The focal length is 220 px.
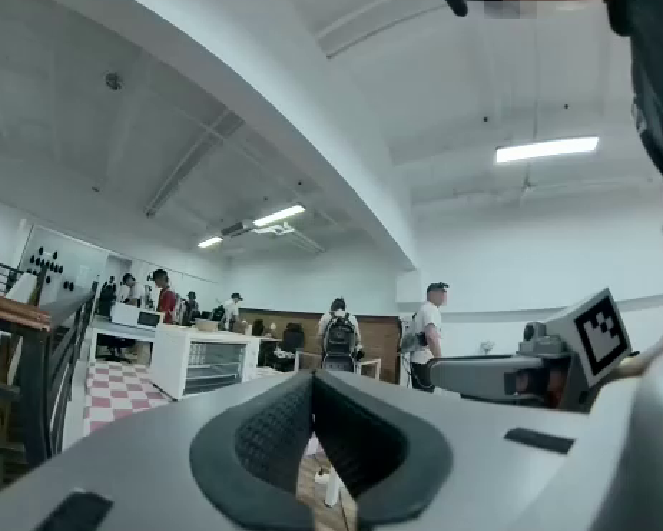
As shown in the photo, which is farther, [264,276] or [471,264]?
[264,276]

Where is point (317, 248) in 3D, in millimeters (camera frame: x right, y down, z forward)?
(-303, -370, 4574)

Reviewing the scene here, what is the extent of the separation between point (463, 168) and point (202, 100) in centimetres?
354.5

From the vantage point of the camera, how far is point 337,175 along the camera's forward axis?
1479mm

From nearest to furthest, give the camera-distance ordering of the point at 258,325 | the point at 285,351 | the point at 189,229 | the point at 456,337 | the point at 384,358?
the point at 456,337 < the point at 384,358 < the point at 285,351 < the point at 258,325 < the point at 189,229

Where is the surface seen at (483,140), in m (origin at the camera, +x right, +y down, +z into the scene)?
(1.843, -1.487, 2.143)

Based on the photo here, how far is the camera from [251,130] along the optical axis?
249.8cm

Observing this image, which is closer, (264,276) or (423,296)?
(423,296)

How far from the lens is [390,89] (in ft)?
6.24

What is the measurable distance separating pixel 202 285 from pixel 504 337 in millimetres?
7062

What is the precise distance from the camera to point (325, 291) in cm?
432.1

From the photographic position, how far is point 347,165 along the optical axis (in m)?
1.57

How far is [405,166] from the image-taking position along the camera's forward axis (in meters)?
2.82

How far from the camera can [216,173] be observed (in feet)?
10.90

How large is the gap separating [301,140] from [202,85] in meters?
0.63

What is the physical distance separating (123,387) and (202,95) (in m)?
3.03

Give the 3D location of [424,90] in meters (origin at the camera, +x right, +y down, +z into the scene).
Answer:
(1.015, -1.835, 1.857)

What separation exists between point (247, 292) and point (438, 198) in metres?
5.00

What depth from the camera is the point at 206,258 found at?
5.94 m

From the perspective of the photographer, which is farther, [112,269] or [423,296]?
[112,269]

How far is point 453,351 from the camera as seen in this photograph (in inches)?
111.64

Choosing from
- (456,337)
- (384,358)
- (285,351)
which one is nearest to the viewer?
(456,337)

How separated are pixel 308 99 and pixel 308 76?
9.72 inches
